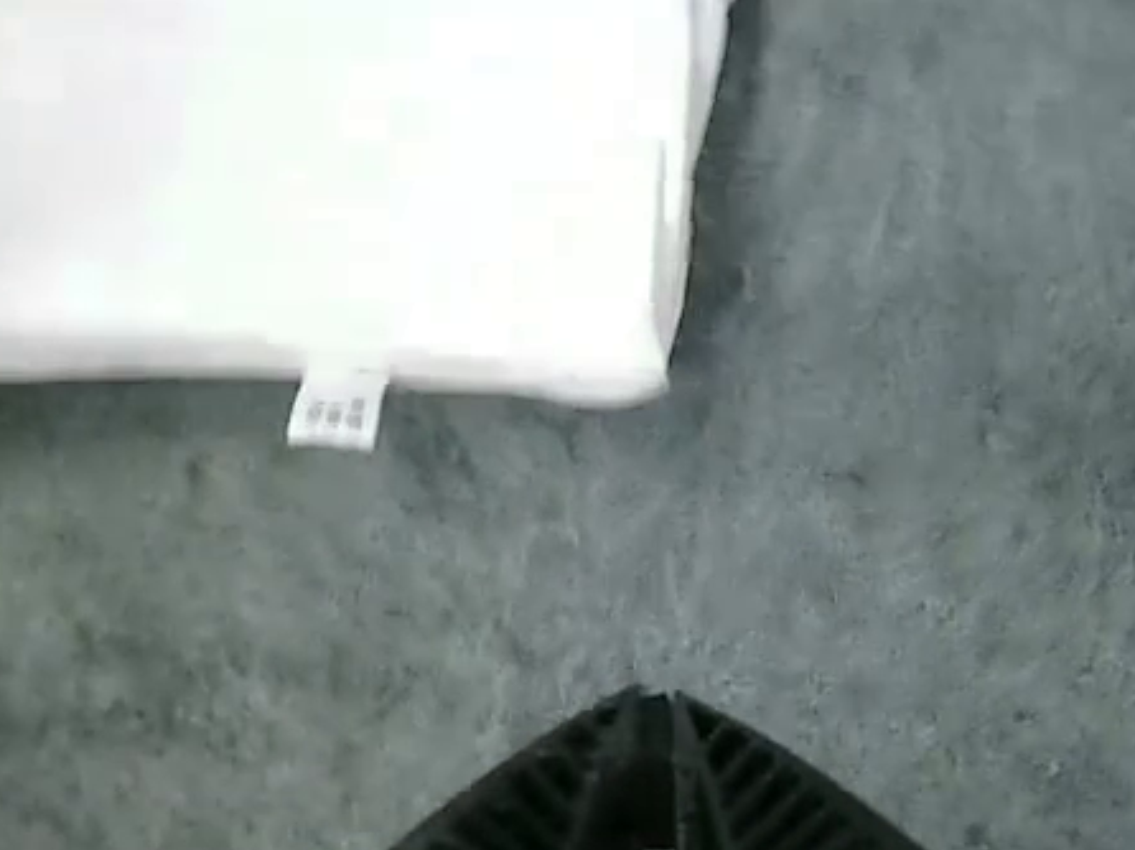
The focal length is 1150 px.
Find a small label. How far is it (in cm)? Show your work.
Location: (332, 411)
Endpoints: (293, 405), (379, 411)
Size in pixels = √((379 - 293)² + (411 - 405)²) = 86 px
Physical size ≈ 1.6 cm
Depth = focal length · physical size / size in pixels = 1150 · 1.6 / 86 = 21.4 cm
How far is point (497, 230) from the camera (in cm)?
21.4
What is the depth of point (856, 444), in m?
0.231
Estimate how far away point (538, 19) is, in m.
0.208
